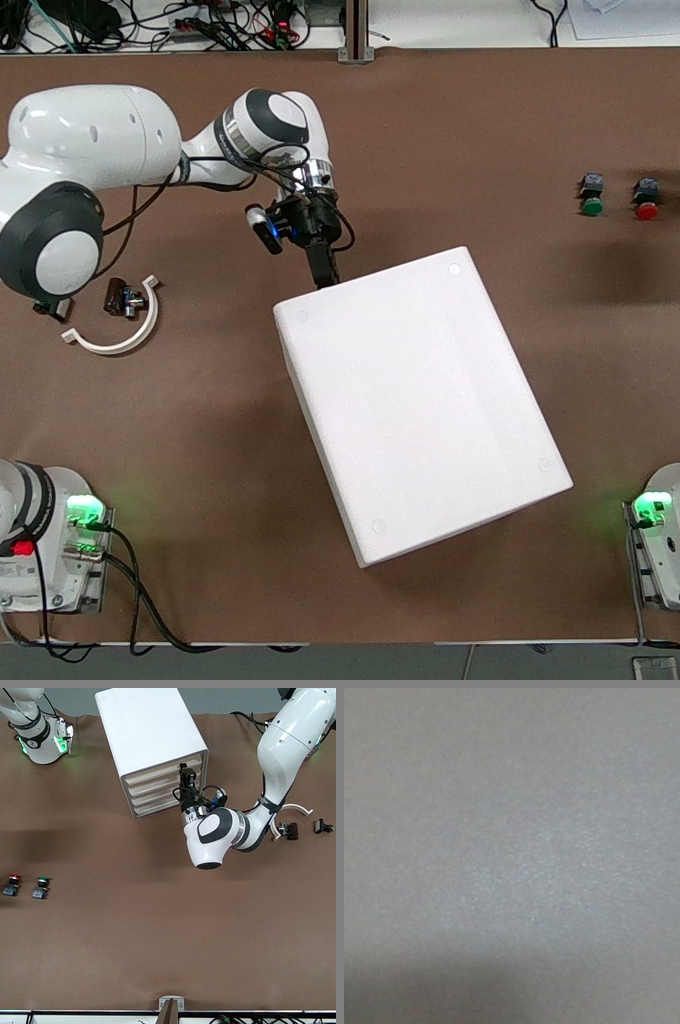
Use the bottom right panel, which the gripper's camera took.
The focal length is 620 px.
Question: Can you tell if the surface at (664, 881) is more than 9 centimeters away from the camera?
Answer: Yes.

Question: Compute the depth of the surface at (370, 804) in camera coordinates. Report lengths in cm.
Answer: From where the picture was taken, the surface at (370, 804) is about 21.5 centimeters away.

Question: If I'm looking through this camera, how far away is the surface at (623, 762) in cm?
Answer: The surface at (623, 762) lies at roughly 22.3 centimeters from the camera.

